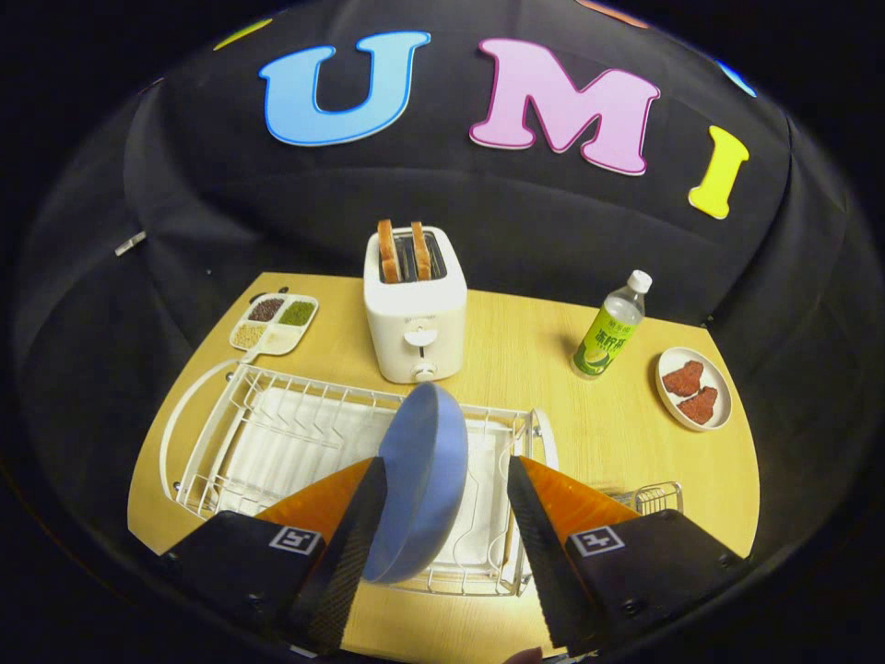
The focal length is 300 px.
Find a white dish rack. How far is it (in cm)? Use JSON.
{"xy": [294, 427], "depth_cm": 34.2}
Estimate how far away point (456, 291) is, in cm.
33.0
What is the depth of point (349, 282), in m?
0.575
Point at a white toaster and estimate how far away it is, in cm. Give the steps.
Location: (413, 307)
Endpoints: (366, 309), (466, 300)
Size in pixels = sqrt((466 - 366)^2 + (309 - 300)^2) = 100 px
Physical size: about 11.0 cm
Depth = focal length * physical size / size in pixels = 300 * 11.0 / 100 = 33.0 cm
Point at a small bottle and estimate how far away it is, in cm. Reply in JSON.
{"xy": [621, 312], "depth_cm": 34.7}
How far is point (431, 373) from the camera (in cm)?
39.3
